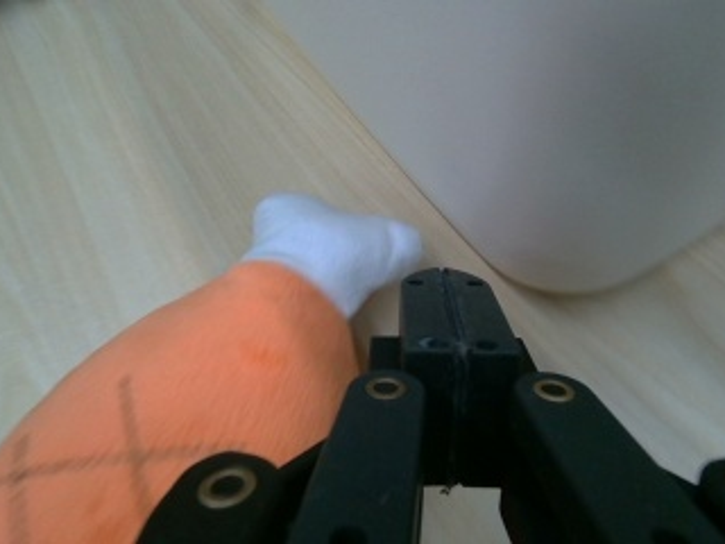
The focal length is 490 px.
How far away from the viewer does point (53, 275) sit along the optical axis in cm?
17.8

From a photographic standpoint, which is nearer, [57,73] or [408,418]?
[408,418]

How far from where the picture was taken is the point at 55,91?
0.756ft

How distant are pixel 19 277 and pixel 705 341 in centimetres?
22.6

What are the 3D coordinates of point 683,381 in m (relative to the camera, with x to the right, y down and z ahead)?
(0.091, 0.031, 0.134)

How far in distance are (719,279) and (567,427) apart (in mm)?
123

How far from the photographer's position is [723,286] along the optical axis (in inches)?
5.73

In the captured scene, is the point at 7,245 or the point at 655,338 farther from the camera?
the point at 7,245

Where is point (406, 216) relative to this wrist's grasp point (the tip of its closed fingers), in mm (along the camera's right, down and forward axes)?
(0, -26, 61)

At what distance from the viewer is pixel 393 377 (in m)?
0.072

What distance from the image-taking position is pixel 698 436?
0.126 m

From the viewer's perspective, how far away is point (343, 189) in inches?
7.16

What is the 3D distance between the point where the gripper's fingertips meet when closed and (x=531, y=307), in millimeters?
54

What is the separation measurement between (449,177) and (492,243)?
0.023 m

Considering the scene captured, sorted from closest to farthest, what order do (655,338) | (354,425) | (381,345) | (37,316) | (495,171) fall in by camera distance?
1. (354,425)
2. (381,345)
3. (495,171)
4. (655,338)
5. (37,316)

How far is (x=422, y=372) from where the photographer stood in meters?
0.075

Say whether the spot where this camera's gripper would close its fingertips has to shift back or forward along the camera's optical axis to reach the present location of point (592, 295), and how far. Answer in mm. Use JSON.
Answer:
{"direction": "forward", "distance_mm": 38}

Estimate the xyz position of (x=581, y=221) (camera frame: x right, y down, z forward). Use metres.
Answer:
(0.052, -0.012, 0.113)

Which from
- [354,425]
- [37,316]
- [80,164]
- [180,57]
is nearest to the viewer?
[354,425]

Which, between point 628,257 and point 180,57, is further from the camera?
point 180,57

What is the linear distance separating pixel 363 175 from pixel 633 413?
118 millimetres

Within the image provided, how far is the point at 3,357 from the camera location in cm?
16.4

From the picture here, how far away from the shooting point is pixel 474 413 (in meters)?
0.075

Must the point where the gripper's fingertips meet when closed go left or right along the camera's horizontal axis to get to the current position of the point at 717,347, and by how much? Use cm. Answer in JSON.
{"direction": "right", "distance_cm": 8.8}

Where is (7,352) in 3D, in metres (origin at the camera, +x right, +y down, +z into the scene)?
(-0.114, 0.026, 0.165)

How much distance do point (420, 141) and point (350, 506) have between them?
0.383 ft

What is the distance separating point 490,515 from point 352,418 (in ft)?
0.268
